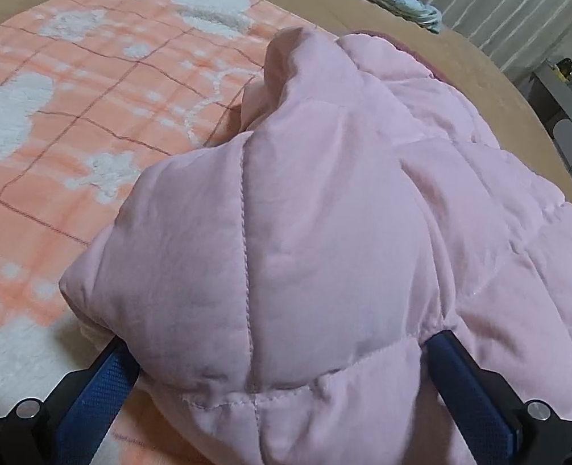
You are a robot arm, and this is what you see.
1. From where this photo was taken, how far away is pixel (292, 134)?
I'd estimate 3.9 inches.
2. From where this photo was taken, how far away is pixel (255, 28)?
I'd estimate 12.7 inches.
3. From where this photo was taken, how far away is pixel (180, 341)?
I'd estimate 3.3 inches.
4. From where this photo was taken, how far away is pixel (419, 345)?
I'd estimate 4.1 inches.
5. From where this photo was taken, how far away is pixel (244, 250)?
I'd estimate 3.4 inches.
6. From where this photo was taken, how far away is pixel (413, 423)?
I'd estimate 3.6 inches.
